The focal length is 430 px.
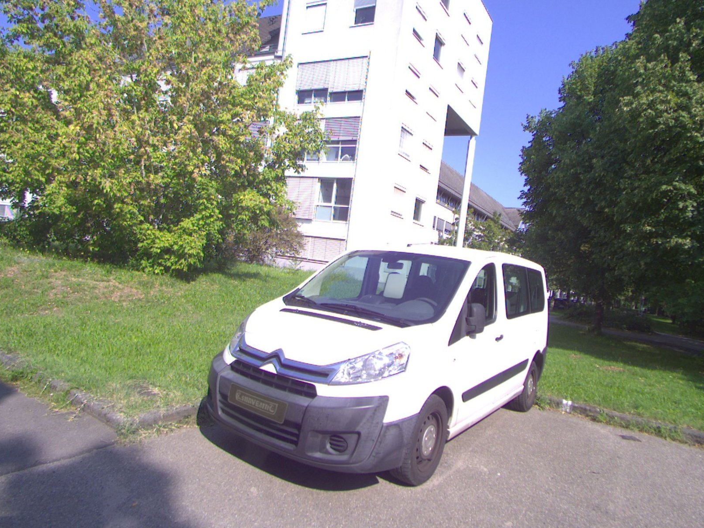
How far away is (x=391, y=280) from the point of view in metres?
5.15

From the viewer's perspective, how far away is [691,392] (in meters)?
7.31

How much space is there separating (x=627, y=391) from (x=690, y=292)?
497 cm

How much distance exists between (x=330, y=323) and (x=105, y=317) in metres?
5.30

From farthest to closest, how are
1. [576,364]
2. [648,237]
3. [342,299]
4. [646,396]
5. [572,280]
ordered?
[572,280] → [648,237] → [576,364] → [646,396] → [342,299]

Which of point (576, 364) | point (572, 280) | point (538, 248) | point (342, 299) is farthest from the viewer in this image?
point (538, 248)

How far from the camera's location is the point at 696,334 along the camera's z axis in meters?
27.1

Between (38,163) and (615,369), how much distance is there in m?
13.4

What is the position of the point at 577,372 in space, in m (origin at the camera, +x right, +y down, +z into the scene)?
(4.26, 1.98, 8.00)

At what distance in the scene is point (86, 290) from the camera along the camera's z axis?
8.25 meters

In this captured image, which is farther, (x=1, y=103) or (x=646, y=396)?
(x=1, y=103)

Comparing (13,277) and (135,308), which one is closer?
(135,308)

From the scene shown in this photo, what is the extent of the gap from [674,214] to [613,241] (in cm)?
389

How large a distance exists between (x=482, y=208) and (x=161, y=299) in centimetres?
6226

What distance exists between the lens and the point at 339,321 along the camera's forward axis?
3364 millimetres

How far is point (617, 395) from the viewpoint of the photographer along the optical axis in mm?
6037

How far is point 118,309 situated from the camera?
745cm

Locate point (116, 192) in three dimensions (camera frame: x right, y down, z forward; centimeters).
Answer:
(-435, -127, 823)

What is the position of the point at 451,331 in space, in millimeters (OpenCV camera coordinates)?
(764, 495, 3294)

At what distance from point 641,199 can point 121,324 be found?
11.0 m

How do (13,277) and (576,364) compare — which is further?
(576,364)

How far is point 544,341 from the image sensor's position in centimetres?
569

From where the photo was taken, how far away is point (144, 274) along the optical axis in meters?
10.2
